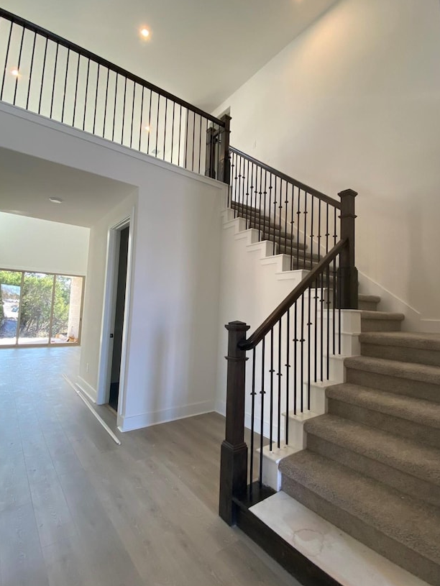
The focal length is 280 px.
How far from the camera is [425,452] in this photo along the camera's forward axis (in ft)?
5.22

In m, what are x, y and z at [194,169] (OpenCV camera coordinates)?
(-0.64, -3.13, 7.13)

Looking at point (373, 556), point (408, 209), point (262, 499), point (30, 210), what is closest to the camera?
point (373, 556)

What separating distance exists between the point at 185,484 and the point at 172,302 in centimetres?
191

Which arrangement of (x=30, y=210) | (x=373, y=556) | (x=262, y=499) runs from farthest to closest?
(x=30, y=210), (x=262, y=499), (x=373, y=556)

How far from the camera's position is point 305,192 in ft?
10.5

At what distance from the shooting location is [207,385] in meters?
3.77

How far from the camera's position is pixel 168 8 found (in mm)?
4361

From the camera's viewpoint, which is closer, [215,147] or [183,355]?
[183,355]

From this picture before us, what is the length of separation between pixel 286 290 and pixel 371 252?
1.40m

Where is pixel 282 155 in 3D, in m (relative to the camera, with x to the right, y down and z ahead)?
(1.07, -2.36, 4.81)

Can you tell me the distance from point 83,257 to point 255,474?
31.1ft

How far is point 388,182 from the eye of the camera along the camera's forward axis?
11.1 ft

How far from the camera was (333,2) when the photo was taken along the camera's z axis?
164 inches

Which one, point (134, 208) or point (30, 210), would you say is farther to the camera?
point (30, 210)

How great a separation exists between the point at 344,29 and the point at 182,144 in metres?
4.40

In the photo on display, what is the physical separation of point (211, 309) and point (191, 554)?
2589mm

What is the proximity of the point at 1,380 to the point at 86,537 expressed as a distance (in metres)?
4.43

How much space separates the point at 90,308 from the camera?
4706mm

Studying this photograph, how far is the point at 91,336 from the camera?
4491mm

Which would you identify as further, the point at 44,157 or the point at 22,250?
the point at 22,250

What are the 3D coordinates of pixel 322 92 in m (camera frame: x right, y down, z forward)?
(1.55, -3.04, 4.23)

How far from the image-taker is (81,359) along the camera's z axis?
4.82m
